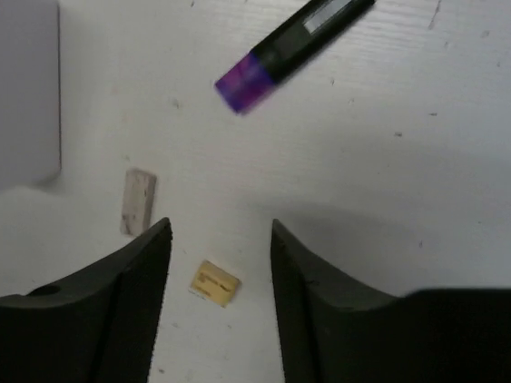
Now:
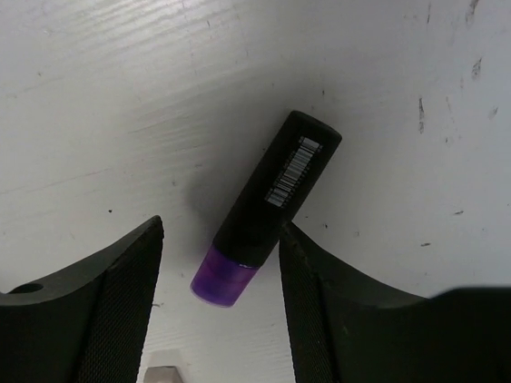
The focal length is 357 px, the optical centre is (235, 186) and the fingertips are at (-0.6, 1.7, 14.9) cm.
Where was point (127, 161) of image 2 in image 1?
out of view
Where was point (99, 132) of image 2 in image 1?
out of view
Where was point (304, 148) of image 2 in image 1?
out of view
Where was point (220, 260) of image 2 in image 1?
[249, 62]
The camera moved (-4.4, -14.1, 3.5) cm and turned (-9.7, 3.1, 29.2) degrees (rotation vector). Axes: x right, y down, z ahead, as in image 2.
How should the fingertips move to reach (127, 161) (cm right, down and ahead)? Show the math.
In image 1: out of view, so can't triangulate
Depth ≈ 16.6 cm
Right of the camera = (x − centre x) × depth ÷ focal length = (127 − 235) × 16.6 ÷ 357 = -5.0 cm
Down from the camera = (y − centre y) × depth ÷ focal length = (161 − 186) × 16.6 ÷ 357 = -1.2 cm
From the fingertips = (right, down, depth) − fingertips = (-5.0, -1.2, 16.6) − (-0.6, 1.7, 14.9) = (-4.4, -2.9, 1.7) cm
Would the fingertips close on that exact spot? no
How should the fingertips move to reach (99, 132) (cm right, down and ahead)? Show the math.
In image 1: out of view, so can't triangulate
Depth ≈ 16.0 cm
Right of the camera = (x − centre x) × depth ÷ focal length = (99 − 235) × 16.0 ÷ 357 = -6.1 cm
Down from the camera = (y − centre y) × depth ÷ focal length = (132 − 186) × 16.0 ÷ 357 = -2.4 cm
From the fingertips = (right, down, depth) − fingertips = (-6.1, -2.4, 16.0) − (-0.6, 1.7, 14.9) = (-5.5, -4.1, 1.1) cm
Would the fingertips close on that exact spot? no
